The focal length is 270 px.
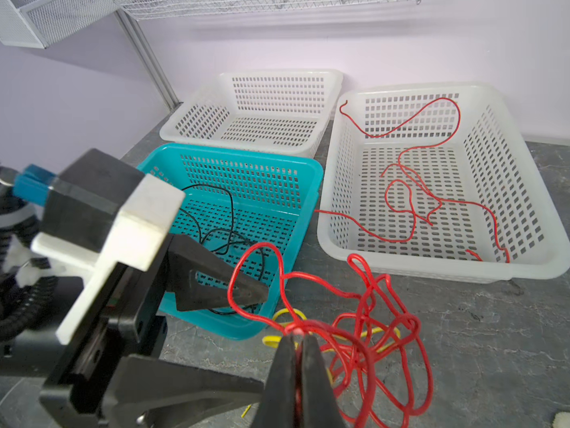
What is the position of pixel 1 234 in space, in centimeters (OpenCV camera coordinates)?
(-12.4, 0.8, 12.4)

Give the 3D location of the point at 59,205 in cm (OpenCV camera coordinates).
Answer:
(-8.6, -0.3, 10.7)

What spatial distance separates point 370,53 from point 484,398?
55.4cm

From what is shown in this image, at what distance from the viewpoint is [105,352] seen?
0.516ft

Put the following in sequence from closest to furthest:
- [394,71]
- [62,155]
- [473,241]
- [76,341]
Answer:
[76,341]
[473,241]
[394,71]
[62,155]

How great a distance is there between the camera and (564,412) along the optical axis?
27.4cm

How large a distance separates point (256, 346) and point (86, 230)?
0.319 metres

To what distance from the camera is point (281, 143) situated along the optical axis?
2.058 feet

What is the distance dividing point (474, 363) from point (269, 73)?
0.633m

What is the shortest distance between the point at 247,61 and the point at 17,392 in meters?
0.723

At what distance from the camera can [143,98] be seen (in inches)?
32.63

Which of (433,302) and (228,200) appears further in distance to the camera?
(228,200)

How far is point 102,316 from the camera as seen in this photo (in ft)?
0.514

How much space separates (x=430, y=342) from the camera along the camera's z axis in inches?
13.31

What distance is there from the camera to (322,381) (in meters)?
0.074

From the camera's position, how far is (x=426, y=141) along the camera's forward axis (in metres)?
0.520

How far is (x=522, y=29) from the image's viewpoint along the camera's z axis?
40.7cm

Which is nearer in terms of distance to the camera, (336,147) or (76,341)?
(76,341)

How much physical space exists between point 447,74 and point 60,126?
34.68 inches

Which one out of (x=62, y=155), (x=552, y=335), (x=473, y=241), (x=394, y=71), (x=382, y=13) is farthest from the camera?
(x=62, y=155)

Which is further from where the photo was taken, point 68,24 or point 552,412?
point 68,24

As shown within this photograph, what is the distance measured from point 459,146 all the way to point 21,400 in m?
0.802

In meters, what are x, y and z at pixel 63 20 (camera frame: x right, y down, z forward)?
(-0.410, -0.337, 0.499)
